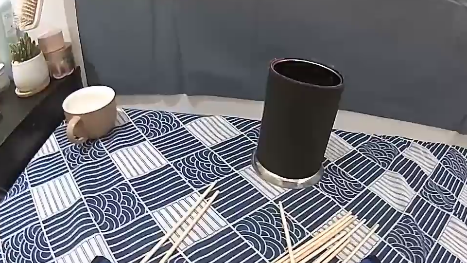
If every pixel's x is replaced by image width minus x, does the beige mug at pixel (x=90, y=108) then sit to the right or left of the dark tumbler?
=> Right
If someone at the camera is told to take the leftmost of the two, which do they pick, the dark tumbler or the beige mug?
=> The beige mug
